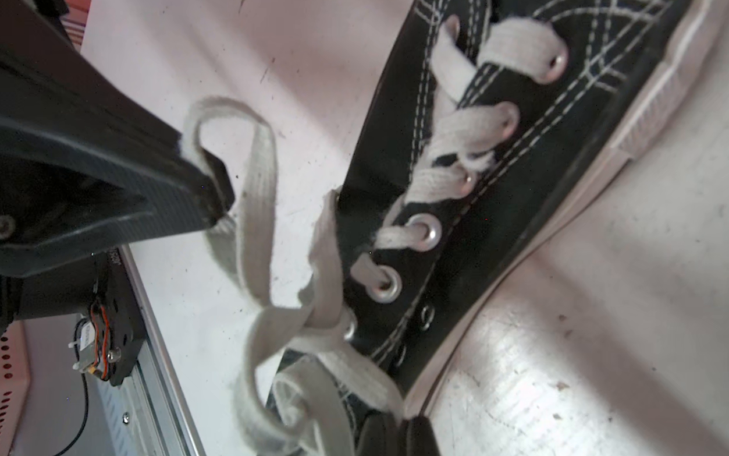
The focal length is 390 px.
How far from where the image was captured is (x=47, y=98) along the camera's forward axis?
0.347 ft

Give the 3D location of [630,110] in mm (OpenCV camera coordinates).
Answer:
(63, -26, 85)

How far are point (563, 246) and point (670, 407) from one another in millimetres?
50

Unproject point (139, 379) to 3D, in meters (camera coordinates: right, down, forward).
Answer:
(-0.188, 0.119, 0.359)

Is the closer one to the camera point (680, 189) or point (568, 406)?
point (680, 189)

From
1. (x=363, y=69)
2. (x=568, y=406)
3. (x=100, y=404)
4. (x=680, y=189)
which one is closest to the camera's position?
(x=680, y=189)

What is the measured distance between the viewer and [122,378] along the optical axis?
369mm

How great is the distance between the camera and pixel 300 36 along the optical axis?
215 mm

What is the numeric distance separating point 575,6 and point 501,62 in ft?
0.063

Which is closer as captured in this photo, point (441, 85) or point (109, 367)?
point (441, 85)

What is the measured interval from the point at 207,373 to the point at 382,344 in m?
0.211

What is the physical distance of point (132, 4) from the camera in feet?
1.279

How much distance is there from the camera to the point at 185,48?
0.312 meters

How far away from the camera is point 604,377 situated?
4.46 inches

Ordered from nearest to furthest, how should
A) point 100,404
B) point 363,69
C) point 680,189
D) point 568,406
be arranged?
point 680,189
point 568,406
point 363,69
point 100,404

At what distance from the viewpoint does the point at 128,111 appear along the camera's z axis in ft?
0.366

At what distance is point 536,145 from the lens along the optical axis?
3.81 inches

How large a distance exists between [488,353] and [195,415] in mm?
235

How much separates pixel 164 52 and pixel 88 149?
0.891ft

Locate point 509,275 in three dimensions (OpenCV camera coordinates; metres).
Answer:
(0.052, 0.016, 0.134)

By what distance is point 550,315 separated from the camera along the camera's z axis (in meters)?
0.124

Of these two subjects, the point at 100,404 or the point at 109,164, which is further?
the point at 100,404

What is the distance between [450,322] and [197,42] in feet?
0.911
